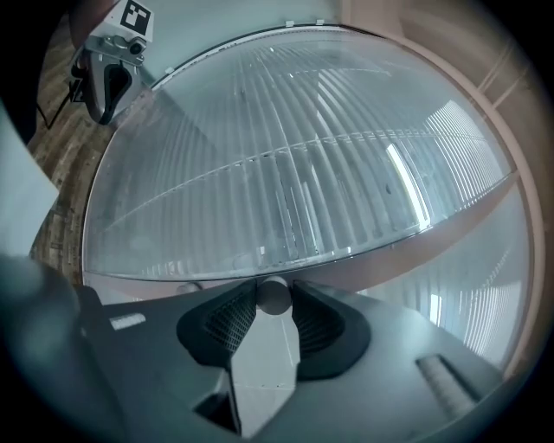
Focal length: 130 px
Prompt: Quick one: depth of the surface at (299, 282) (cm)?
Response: Looks like 9.3 cm.

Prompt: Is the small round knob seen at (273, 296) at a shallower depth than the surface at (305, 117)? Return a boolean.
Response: true

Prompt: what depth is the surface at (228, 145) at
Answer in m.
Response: The depth is 0.193 m.

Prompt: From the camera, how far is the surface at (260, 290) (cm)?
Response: Roughly 10.2 cm from the viewpoint.

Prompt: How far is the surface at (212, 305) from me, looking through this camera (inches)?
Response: Roughly 2.2 in.

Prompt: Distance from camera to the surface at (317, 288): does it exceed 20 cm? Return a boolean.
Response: false

